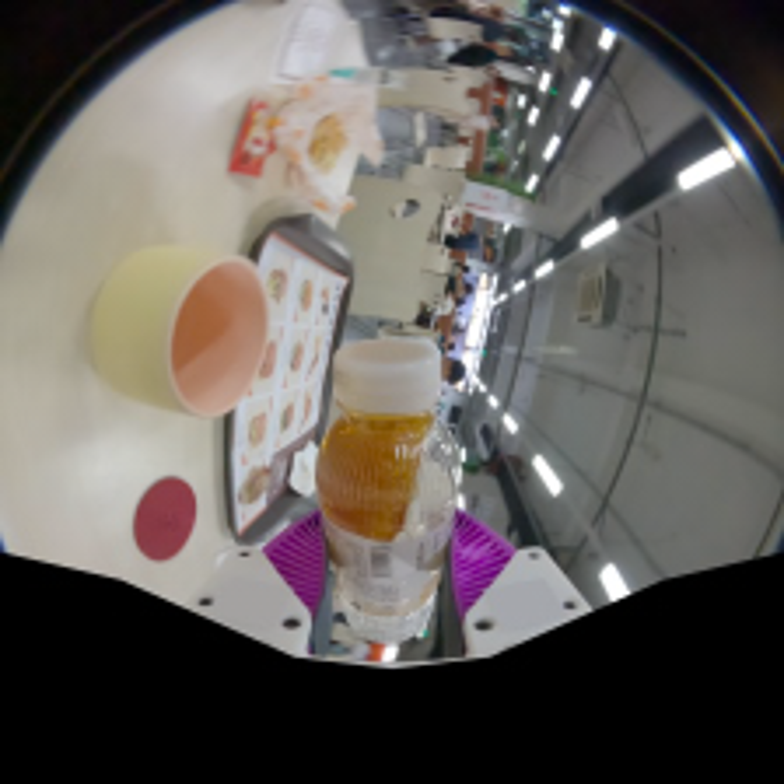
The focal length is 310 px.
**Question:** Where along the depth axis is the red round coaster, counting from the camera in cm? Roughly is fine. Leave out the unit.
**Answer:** 19

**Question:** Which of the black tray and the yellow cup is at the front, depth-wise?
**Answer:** yellow cup

